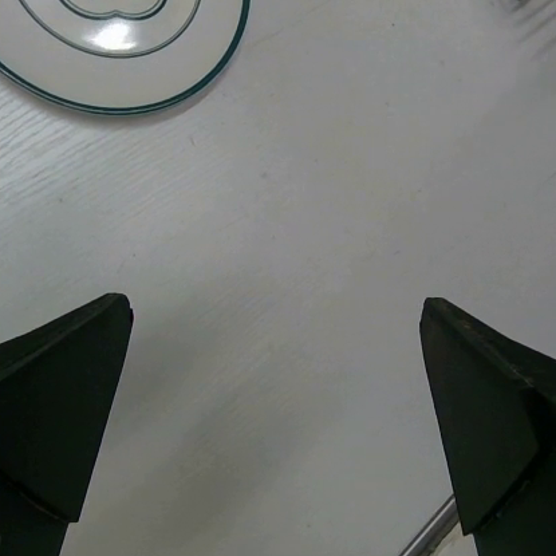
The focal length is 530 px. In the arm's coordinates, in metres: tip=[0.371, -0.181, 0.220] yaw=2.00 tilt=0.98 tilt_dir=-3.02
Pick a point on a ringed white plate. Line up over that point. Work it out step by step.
Ringed white plate: at (106, 16)
Where the gripper would land: (157, 282)
Offset right in the image ≈ -0.034 m
Offset up in the image ≈ 0.165 m
Image right, in the arm's axes = (cos(yaw), sin(yaw)) = (cos(2.00), sin(2.00)) = (-0.416, 0.909)
Image up, in the arm's axes = (-sin(yaw), cos(yaw)) = (-0.909, -0.416)
Move = offset right · image right + offset up · image up = -0.034 · (-0.416, 0.909) + 0.165 · (-0.909, -0.416) = (-0.136, -0.100) m
New position = tip + move = (0.371, -0.181) + (-0.136, -0.100) = (0.235, -0.281) m
Length of the move = √((-0.136)² + (-0.100)²) = 0.169 m
Lined up to begin with (within 0.02 m)? 0.169 ≥ 0.02, so no
